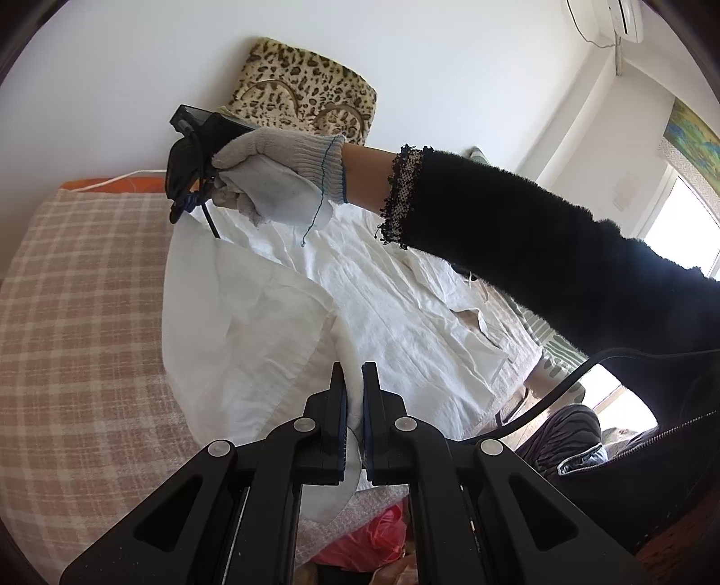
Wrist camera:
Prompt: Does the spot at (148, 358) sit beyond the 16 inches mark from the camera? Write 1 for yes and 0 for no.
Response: 0

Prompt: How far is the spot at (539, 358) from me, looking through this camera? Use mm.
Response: 678 millimetres

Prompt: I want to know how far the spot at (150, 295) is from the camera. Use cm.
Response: 24 centimetres

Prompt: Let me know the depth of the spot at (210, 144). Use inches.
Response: 8 inches

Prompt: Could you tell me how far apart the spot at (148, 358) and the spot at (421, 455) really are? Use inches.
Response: 10 inches

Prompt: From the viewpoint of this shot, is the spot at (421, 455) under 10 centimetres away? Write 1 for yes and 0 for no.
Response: 1

